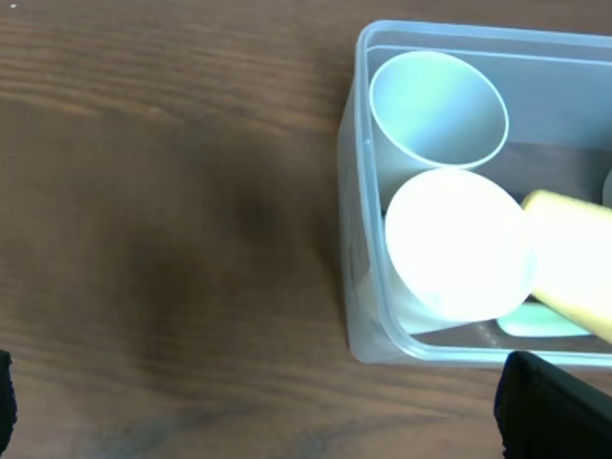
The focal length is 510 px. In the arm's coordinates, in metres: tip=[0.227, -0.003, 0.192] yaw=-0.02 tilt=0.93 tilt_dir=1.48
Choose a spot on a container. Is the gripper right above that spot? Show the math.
Container: at (586, 86)
Where the gripper would land: (213, 428)
Offset right in the image ≈ 0.237 m
Offset up in the image ≈ 0.208 m
Image right, in the arm's axes = (cos(yaw), sin(yaw)) = (cos(-0.02), sin(-0.02)) = (1.000, -0.020)
Image up, in the arm's axes = (-sin(yaw), cos(yaw)) = (0.020, 1.000)
Move = offset right × image right + offset up × image up = 0.237 × (1.000, -0.020) + 0.208 × (0.020, 1.000) = (0.241, 0.203) m
Target = tip + move = (0.227, -0.003) + (0.241, 0.203) = (0.468, 0.200) m
Length of the move = √(0.241² + 0.203²) = 0.315 m
Lined up (within 0.02 m)? 0.315 ≥ 0.02, so no
